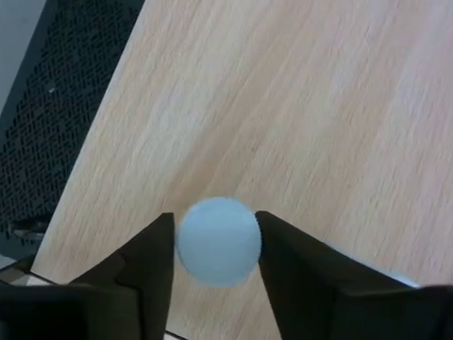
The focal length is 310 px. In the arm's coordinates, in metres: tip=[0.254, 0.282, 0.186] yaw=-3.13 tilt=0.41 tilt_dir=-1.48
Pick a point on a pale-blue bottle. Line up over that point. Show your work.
Pale-blue bottle: at (220, 240)
Where the gripper would land: (214, 227)
Error right in the picture ≈ 0.001 m
Error up in the picture ≈ -0.002 m
Picture right, in the arm's axes = (cos(yaw), sin(yaw)) = (cos(-3.13), sin(-3.13)) = (-1.000, -0.012)
Picture up, in the arm's axes = (-sin(yaw), cos(yaw)) = (0.012, -1.000)
Move = error right × picture right + error up × picture up = 0.001 × (-1.000, -0.012) + (-0.002) × (0.012, -1.000) = (-0.001, 0.002) m
Target = tip + move = (0.254, 0.282) + (-0.001, 0.002) = (0.253, 0.284) m
Length of the move = √((-0.001)² + 0.002²) = 0.002 m
Lined up before the move (within 0.02 m)? 0.002 < 0.02, so yes
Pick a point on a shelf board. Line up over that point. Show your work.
Shelf board: at (296, 113)
Where the gripper would land: (214, 227)
Error right in the picture ≈ 0.045 m
Error up in the picture ≈ 0.051 m
Picture right, in the arm's axes = (cos(yaw), sin(yaw)) = (cos(-3.13), sin(-3.13)) = (-1.000, -0.012)
Picture up, in the arm's axes = (-sin(yaw), cos(yaw)) = (0.012, -1.000)
Move = error right × picture right + error up × picture up = 0.045 × (-1.000, -0.012) + 0.051 × (0.012, -1.000) = (-0.044, -0.052) m
Target = tip + move = (0.254, 0.282) + (-0.044, -0.052) = (0.210, 0.230) m
Length of the move = √((-0.044)² + (-0.052)²) = 0.068 m
Lined up before the move (within 0.02 m)? 0.068 ≥ 0.02, so no
